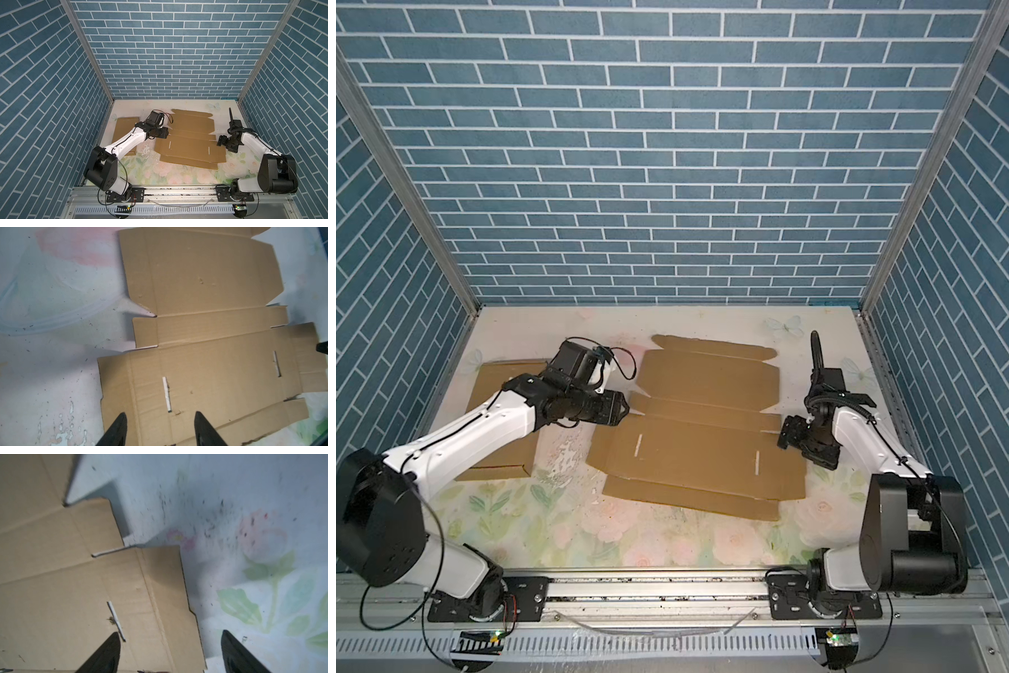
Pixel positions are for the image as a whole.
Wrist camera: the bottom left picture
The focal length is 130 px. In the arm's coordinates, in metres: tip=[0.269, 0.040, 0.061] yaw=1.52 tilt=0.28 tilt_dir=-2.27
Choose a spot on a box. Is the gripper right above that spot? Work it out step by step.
Box: at (63, 583)
Going straight down, the gripper lands at: (176, 602)
Error right in the image ≈ -0.138 m
Error up in the image ≈ 0.010 m
Image right, in the arm's axes = (cos(yaw), sin(yaw)) = (cos(1.52), sin(1.52)) = (0.051, 0.999)
Image up, in the arm's axes = (-sin(yaw), cos(yaw)) = (-0.999, 0.051)
Move = error right * image right + error up * image up = -0.138 * (0.051, 0.999) + 0.010 * (-0.999, 0.051) = (-0.017, -0.137) m
Goal = tip + move = (0.269, 0.040) + (-0.017, -0.137) = (0.252, -0.097) m
Length of the move = sqrt((-0.017)^2 + (-0.137)^2) = 0.138 m
Lined up (within 0.02 m)? 0.138 >= 0.02, so no
